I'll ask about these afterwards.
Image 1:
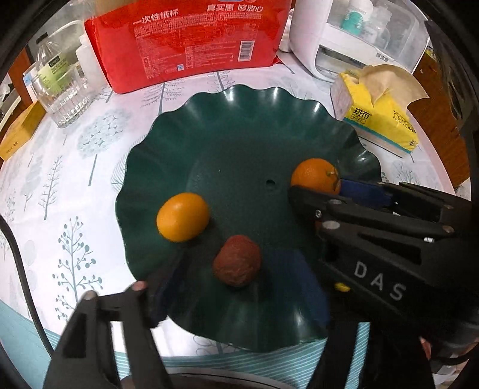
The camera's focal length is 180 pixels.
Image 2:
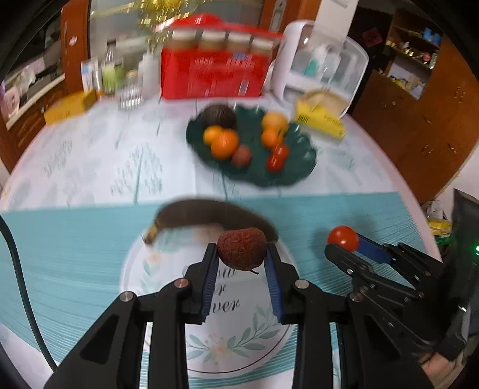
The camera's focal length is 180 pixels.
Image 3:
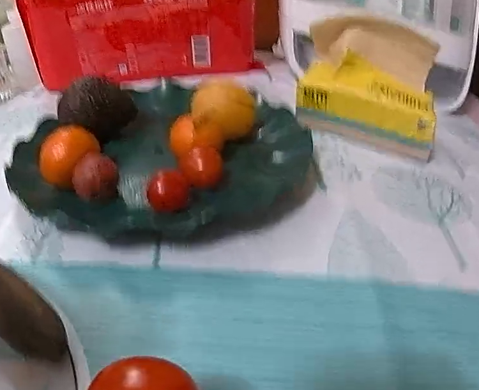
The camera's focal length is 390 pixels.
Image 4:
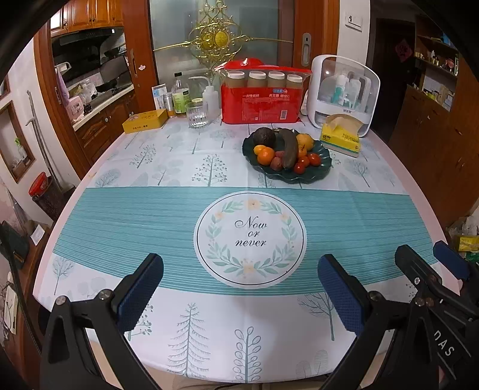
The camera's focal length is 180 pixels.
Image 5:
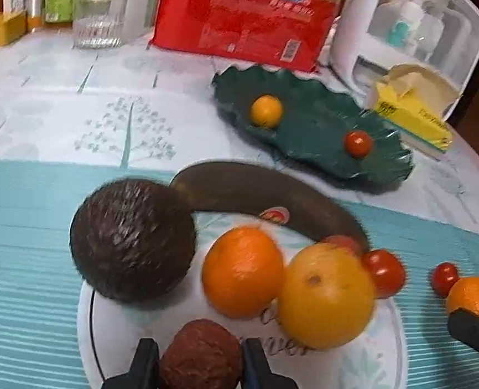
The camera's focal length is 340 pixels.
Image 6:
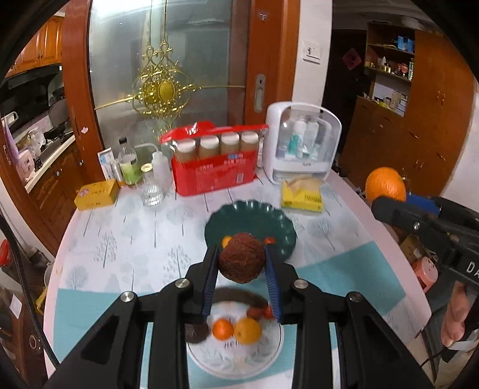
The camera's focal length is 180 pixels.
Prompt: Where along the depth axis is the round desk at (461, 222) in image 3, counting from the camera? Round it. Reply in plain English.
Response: Looks like 0.28 m.

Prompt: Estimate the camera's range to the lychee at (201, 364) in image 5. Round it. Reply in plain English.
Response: Approximately 0.09 m.

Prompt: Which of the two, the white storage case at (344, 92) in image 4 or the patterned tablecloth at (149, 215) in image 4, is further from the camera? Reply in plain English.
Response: The white storage case, it's more distant.

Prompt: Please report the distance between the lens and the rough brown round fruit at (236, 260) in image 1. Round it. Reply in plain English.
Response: It's roughly 0.10 m from the lens.

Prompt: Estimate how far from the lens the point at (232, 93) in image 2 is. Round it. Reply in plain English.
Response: The camera is 0.44 m from the point at (232, 93) in image 2.

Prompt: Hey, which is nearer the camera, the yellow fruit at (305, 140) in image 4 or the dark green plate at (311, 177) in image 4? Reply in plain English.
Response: The dark green plate is closest.

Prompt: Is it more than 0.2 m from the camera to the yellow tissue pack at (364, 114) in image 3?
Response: yep

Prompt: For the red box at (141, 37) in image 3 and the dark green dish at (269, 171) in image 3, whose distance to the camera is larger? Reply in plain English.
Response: I think the red box.

